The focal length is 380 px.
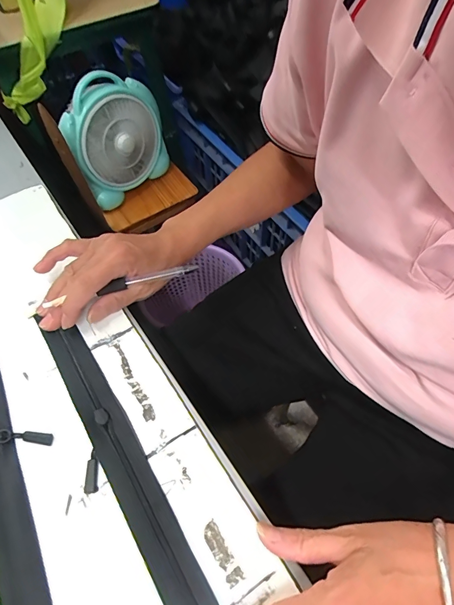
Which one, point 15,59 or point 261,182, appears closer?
point 261,182

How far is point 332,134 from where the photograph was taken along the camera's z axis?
0.275m

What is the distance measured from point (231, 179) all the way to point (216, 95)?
582 millimetres

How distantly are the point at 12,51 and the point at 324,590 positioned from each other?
884 millimetres

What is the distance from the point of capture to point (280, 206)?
1.535 ft

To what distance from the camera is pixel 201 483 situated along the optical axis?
0.296m

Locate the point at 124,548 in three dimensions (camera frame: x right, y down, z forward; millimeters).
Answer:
(-74, 177, 275)

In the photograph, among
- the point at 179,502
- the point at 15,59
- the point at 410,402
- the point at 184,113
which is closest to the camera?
the point at 179,502

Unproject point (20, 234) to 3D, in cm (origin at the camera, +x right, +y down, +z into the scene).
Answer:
(-26.6, -8.7, 49.4)

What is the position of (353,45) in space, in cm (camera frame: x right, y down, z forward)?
(7.6, -15.4, 22.9)

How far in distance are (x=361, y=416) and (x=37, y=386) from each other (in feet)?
1.177

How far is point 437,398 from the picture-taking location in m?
0.316

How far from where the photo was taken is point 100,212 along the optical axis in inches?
34.47

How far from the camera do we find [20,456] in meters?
0.310

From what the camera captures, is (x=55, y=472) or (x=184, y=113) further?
(x=184, y=113)

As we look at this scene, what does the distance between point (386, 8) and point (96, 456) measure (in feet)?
1.147

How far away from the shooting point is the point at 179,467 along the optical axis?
302mm

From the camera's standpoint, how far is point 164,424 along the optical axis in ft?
1.050

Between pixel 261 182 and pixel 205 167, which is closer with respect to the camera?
pixel 261 182

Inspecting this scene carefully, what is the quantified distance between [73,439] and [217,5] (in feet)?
5.370

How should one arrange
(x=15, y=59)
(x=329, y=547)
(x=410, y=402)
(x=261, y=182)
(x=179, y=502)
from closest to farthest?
(x=329, y=547) → (x=179, y=502) → (x=410, y=402) → (x=261, y=182) → (x=15, y=59)

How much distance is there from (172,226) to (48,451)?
0.244m

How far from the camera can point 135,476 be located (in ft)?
0.997
